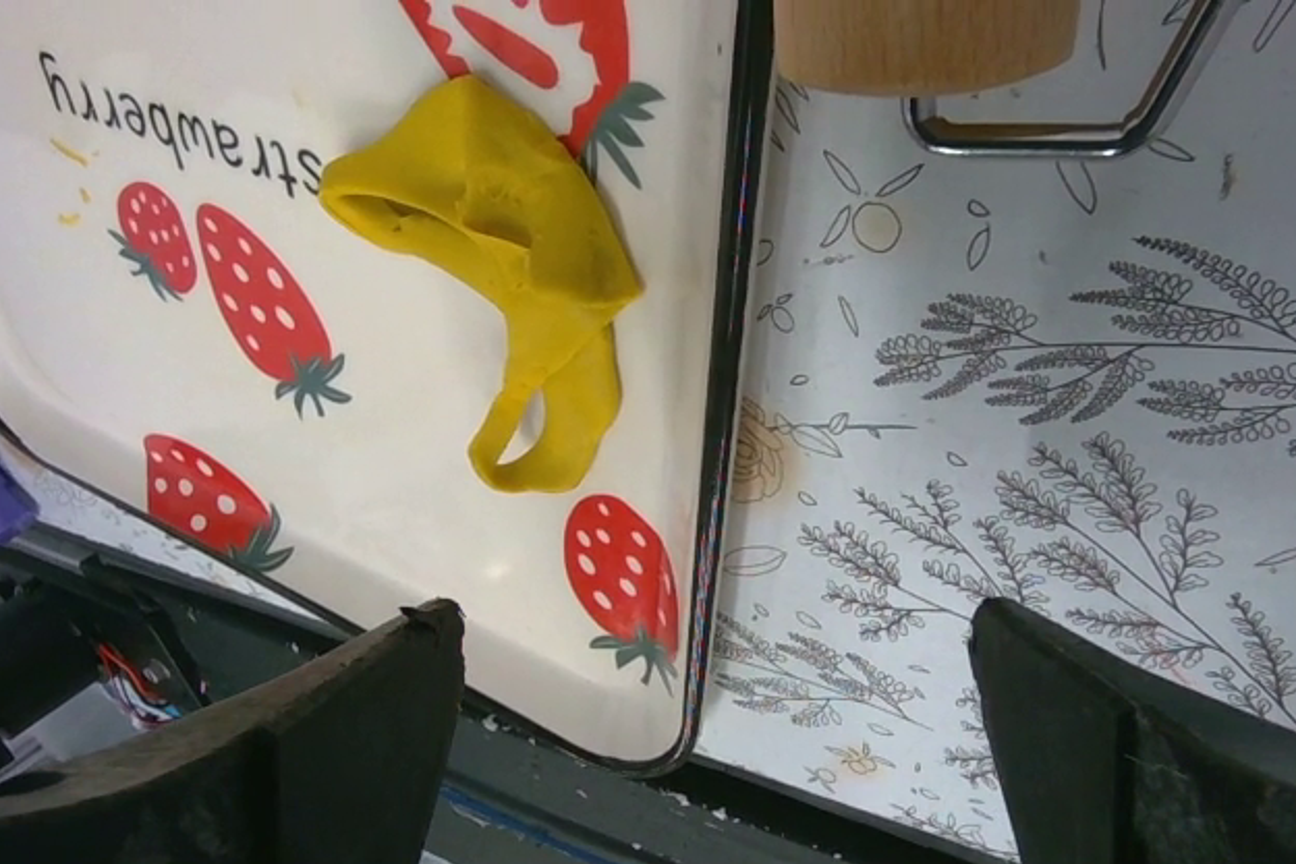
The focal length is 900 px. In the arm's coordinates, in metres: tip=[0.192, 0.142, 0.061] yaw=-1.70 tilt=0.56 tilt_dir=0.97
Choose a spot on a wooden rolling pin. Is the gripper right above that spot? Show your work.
Wooden rolling pin: at (857, 46)
Going straight down, the gripper lands at: (853, 450)
Error right in the image ≈ 0.009 m
Error up in the image ≈ 0.084 m
Image right, in the arm's axes = (cos(yaw), sin(yaw)) = (cos(-1.70), sin(-1.70)) = (-0.129, -0.992)
Image up, in the arm's axes = (-sin(yaw), cos(yaw)) = (0.992, -0.129)
Move = error right × image right + error up × image up = 0.009 × (-0.129, -0.992) + 0.084 × (0.992, -0.129) = (0.082, -0.020) m
New position = tip + move = (0.192, 0.142) + (0.082, -0.020) = (0.274, 0.122) m
Length of the move = √(0.082² + (-0.020)²) = 0.084 m
Lined up (within 0.02 m)? 0.084 ≥ 0.02, so no
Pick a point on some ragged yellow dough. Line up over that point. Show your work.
Ragged yellow dough: at (465, 191)
Going straight down, the gripper lands at: (853, 450)
Error right in the image ≈ -0.089 m
Error up in the image ≈ 0.046 m
Image right, in the arm's axes = (cos(yaw), sin(yaw)) = (cos(-1.70), sin(-1.70)) = (-0.129, -0.992)
Image up, in the arm's axes = (-sin(yaw), cos(yaw)) = (0.992, -0.129)
Move = error right × image right + error up × image up = -0.089 × (-0.129, -0.992) + 0.046 × (0.992, -0.129) = (0.057, 0.082) m
New position = tip + move = (0.192, 0.142) + (0.057, 0.082) = (0.249, 0.224) m
Length of the move = √(0.057² + 0.082²) = 0.100 m
Lined up before the move (within 0.02 m)? 0.100 ≥ 0.02, so no
